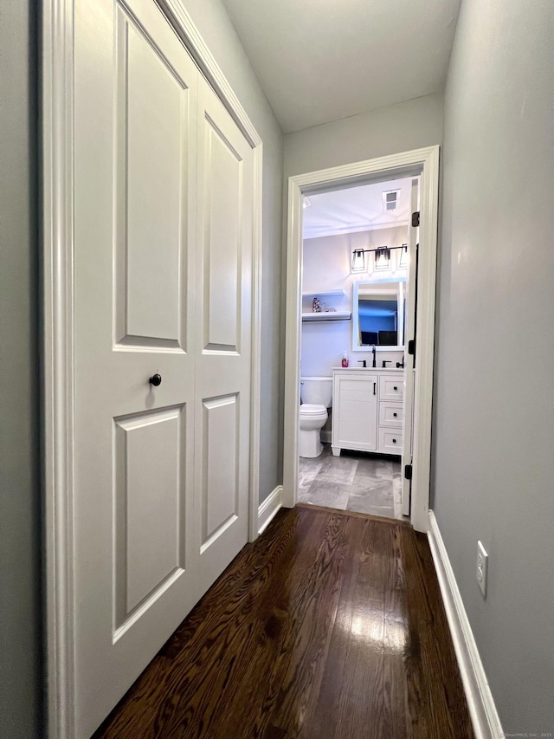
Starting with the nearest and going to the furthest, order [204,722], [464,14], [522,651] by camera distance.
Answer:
1. [522,651]
2. [204,722]
3. [464,14]

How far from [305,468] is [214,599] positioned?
5.51 feet

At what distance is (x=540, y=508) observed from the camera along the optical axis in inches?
21.3

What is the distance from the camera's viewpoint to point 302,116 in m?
1.83

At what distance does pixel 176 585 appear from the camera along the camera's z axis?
1.04 meters

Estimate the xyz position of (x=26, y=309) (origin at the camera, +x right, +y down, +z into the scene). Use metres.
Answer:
(-0.50, -0.12, 0.61)

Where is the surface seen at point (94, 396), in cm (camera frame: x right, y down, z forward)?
(-44, 6, 73)

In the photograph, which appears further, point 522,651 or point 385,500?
point 385,500

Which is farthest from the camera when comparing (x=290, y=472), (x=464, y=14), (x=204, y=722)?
(x=290, y=472)

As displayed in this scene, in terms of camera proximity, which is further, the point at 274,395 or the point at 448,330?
the point at 274,395

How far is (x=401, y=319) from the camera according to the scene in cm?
336

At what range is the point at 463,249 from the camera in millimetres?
1145

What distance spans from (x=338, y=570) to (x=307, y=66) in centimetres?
243

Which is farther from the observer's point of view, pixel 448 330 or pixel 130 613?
pixel 448 330

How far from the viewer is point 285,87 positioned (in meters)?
1.65

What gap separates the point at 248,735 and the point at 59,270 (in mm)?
1173

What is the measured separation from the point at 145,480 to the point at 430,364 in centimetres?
150

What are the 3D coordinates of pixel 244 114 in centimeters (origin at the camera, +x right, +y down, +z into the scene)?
(-15, -119, 142)

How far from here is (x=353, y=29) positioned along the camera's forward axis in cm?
135

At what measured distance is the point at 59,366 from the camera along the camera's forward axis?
0.63m

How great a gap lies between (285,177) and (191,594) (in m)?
2.26

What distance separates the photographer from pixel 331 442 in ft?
11.4

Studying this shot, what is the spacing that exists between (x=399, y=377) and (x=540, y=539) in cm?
247
